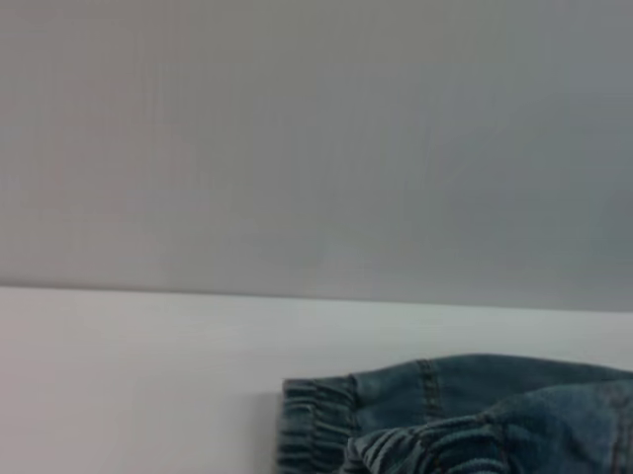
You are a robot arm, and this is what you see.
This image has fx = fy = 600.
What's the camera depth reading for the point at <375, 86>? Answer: I'd estimate 13.2 inches.
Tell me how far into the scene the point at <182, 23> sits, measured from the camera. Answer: I'd estimate 12.0 inches.
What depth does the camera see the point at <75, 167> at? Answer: It's about 13.9 inches away.
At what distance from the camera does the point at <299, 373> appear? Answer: Looks like 15.0 inches.
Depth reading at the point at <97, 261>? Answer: Looks like 15.8 inches.
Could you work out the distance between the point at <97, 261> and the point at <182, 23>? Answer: That's roughly 6.9 inches.
